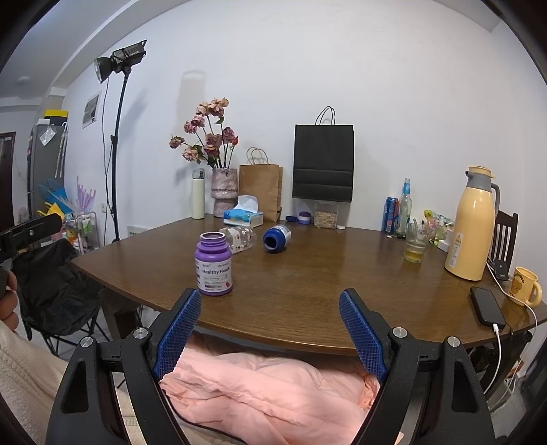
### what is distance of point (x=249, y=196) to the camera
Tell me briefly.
0.848 m.

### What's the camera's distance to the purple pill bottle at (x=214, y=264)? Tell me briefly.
Estimated at 0.322 m.

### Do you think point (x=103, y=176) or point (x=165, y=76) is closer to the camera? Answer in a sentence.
Point (x=165, y=76) is in front.

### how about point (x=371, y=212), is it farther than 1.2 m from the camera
No

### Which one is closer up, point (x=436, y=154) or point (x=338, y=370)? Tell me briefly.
Point (x=338, y=370), it seems.

